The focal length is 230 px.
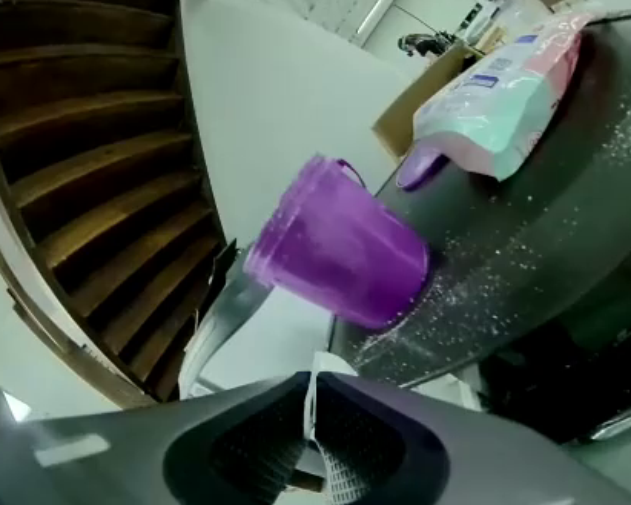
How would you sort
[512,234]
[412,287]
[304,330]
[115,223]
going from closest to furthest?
1. [512,234]
2. [412,287]
3. [304,330]
4. [115,223]

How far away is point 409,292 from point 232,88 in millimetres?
1640

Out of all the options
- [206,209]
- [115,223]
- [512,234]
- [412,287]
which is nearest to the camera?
[512,234]

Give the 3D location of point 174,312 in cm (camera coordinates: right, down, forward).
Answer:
(-99.9, 41.5, 146.6)

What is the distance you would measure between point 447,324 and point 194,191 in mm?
1746

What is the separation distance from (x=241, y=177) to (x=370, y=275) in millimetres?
1580

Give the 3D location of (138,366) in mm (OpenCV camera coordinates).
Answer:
(-1069, 673, 1114)

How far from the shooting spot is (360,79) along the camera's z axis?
1.169 m

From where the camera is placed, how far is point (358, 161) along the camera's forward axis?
1409 millimetres

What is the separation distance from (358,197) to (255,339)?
0.404 metres

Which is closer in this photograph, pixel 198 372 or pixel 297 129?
pixel 198 372

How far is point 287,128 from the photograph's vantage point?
4.486 ft

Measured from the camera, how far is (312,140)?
138.4 cm

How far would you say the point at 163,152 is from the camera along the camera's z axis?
119.0cm

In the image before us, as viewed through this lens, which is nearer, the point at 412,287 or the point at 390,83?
the point at 412,287

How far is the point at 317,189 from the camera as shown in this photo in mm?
185

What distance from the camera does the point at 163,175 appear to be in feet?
4.226

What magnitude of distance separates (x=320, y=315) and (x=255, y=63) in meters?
1.510

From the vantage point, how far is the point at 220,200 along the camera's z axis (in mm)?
1683

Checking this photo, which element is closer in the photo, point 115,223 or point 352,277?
point 352,277

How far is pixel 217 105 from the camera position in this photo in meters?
1.333

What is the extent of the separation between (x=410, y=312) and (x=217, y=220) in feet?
5.893

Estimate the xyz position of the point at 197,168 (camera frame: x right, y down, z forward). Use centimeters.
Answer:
(-85.4, -61.5, 153.6)
